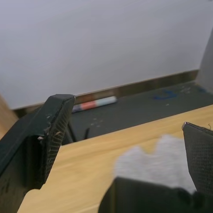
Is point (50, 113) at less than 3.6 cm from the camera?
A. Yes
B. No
B. No
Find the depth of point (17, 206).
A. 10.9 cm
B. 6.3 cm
B. 6.3 cm
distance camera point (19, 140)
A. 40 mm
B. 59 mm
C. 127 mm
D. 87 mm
B. 59 mm
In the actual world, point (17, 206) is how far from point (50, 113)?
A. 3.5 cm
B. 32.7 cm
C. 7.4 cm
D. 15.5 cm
A. 3.5 cm
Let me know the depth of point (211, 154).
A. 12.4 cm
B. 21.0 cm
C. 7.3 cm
C. 7.3 cm
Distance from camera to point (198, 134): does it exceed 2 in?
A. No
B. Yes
B. Yes
